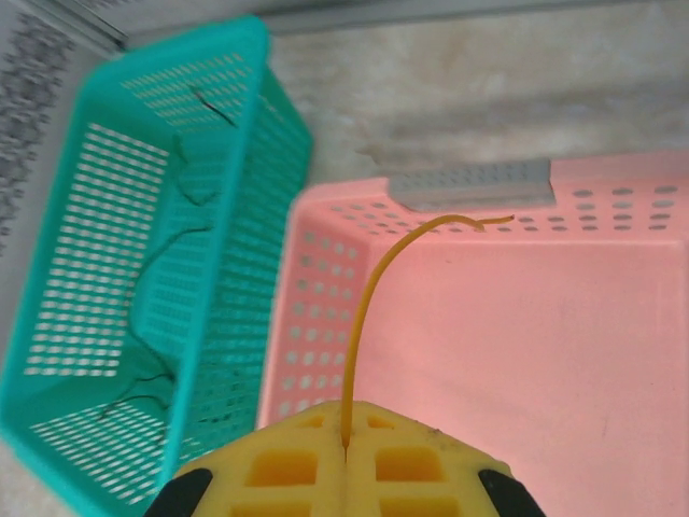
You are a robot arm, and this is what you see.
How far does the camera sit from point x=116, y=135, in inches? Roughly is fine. About 17 inches
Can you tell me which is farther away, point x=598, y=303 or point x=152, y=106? Point x=152, y=106
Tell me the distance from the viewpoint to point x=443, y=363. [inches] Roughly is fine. About 11 inches
